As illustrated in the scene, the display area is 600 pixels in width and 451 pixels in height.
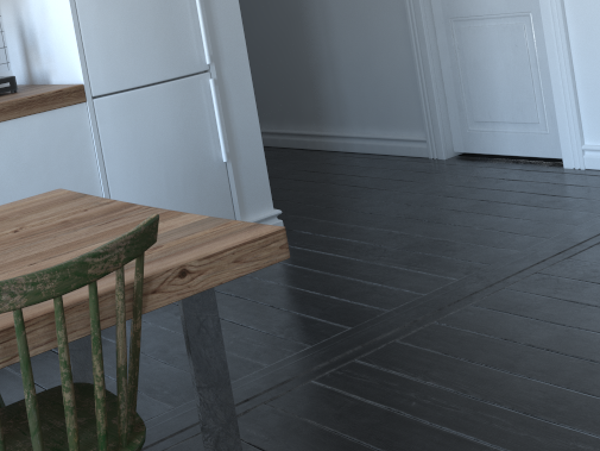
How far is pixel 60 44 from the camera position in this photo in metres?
4.17

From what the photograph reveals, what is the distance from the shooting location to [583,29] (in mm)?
4906

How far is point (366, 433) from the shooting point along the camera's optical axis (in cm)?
283

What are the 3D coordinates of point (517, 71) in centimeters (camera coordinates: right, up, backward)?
(112, 78, -536)

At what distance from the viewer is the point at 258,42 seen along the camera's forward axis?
6920mm

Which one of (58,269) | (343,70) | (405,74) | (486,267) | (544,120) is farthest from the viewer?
(343,70)

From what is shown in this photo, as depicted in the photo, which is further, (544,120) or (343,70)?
(343,70)

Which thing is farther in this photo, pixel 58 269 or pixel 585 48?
pixel 585 48

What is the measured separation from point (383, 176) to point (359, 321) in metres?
2.15

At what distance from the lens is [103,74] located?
4130mm

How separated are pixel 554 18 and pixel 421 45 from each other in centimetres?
92

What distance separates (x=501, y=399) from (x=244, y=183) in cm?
207

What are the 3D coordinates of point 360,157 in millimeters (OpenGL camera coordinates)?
(361, 403, -6274)

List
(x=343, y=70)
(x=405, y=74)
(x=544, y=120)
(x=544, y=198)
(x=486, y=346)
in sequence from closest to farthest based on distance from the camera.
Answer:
(x=486, y=346), (x=544, y=198), (x=544, y=120), (x=405, y=74), (x=343, y=70)

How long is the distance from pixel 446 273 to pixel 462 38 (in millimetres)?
2008

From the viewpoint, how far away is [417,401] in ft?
9.74

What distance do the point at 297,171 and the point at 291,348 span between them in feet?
9.06

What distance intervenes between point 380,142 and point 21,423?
4.37m

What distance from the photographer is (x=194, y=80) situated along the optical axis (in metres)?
4.39

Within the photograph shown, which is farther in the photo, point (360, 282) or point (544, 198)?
point (544, 198)

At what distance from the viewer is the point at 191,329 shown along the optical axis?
2142 mm

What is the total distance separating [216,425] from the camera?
220cm

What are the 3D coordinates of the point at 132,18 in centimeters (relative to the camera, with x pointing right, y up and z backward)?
(-68, 83, -416)
